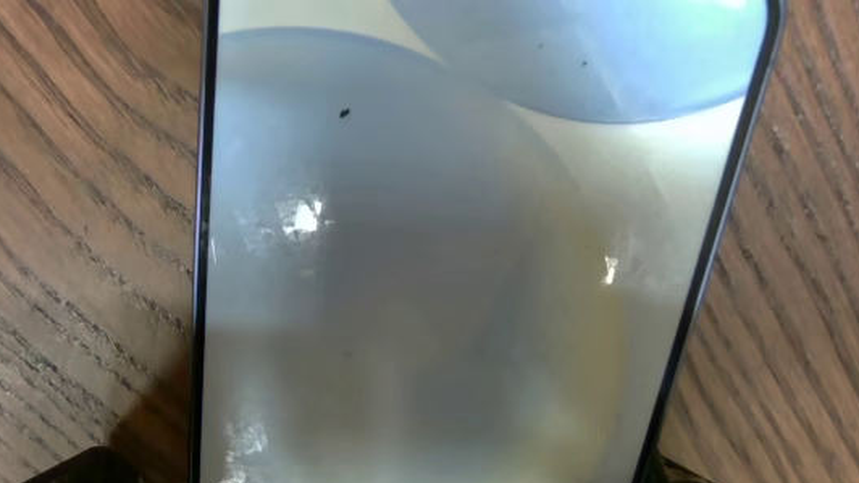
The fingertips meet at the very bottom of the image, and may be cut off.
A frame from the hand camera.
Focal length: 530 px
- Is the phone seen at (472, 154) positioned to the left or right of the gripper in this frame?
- Right, no doubt.
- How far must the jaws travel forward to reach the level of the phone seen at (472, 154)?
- 10 millimeters forward.
